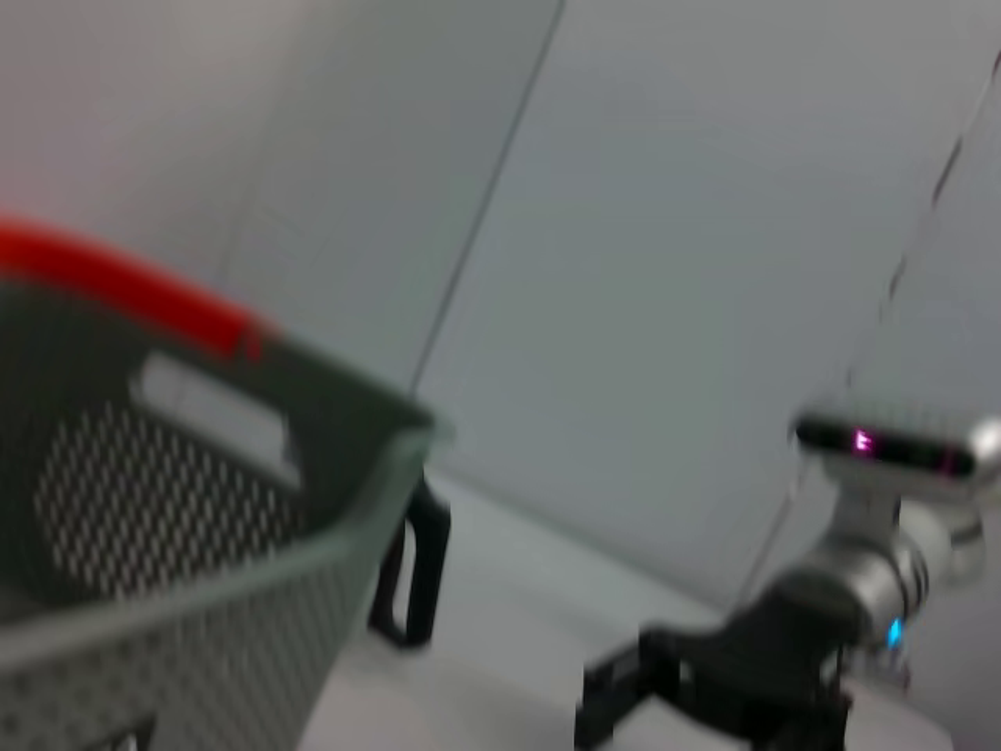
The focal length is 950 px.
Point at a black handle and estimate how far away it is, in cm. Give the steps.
Location: (429, 517)
Endpoints: (396, 646), (433, 493)
Apparent span = √((433 - 396)² + (646 - 493)²) = 157 px
Physical span ≈ 9.7 cm
Depth = focal length × physical span / apparent span = 950 × 9.7 / 157 = 58.7 cm
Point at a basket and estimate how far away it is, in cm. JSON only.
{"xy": [199, 559], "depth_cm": 46.1}
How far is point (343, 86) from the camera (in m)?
0.663
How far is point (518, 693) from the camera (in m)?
0.577
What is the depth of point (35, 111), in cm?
45.9
